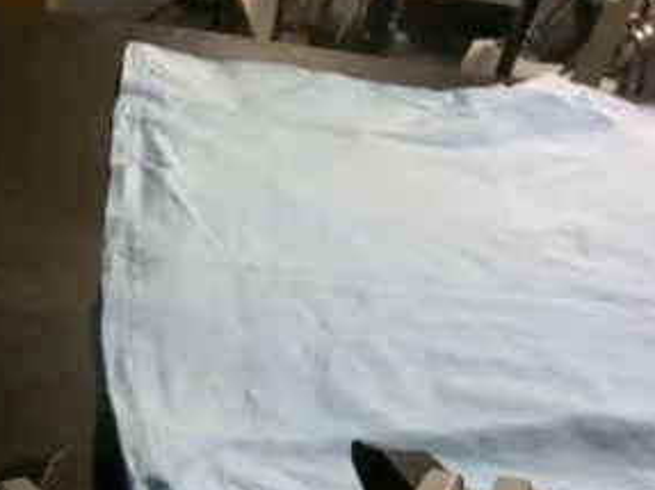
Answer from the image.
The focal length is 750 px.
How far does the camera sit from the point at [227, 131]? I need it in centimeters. Around 49.1 centimeters.
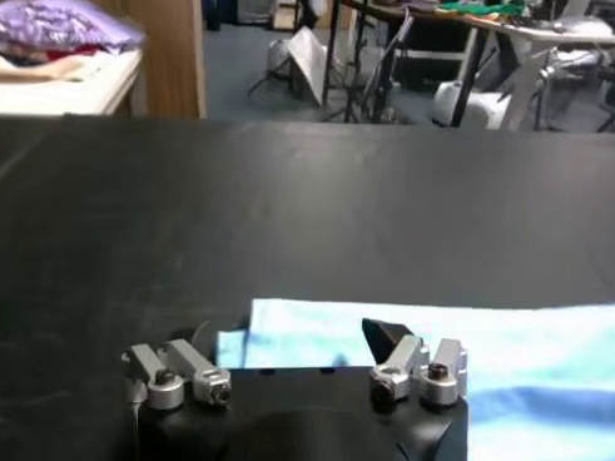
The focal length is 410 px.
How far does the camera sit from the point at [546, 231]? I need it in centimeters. Around 40.0 centimeters.
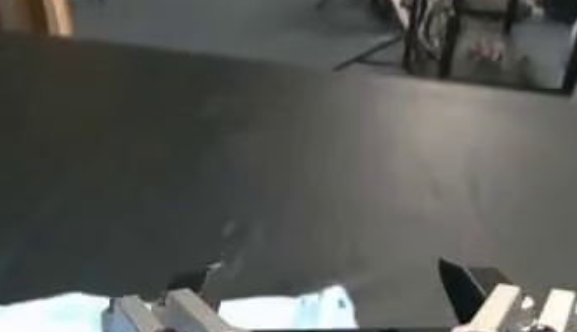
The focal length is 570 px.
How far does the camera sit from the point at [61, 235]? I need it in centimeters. Around 34.2 centimeters.
